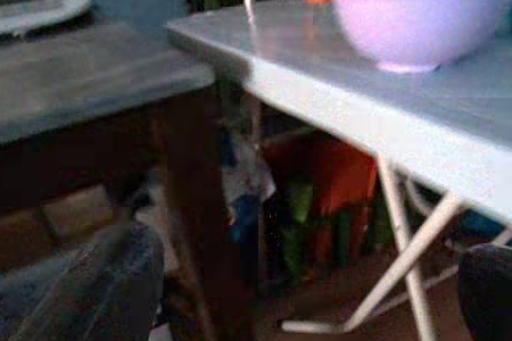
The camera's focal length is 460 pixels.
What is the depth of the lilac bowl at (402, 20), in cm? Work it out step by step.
Real size ≈ 12.3 cm
Endpoints: (342, 27), (510, 9)
Apparent size = √((510 - 342)² + (27 - 9)²) = 169 px
Distance from the camera = focal length · real size / apparent size = 460 · 12.3 / 169 = 33.5 cm
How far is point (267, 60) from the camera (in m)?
0.452
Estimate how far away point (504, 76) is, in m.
0.325
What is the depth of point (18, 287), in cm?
89.2
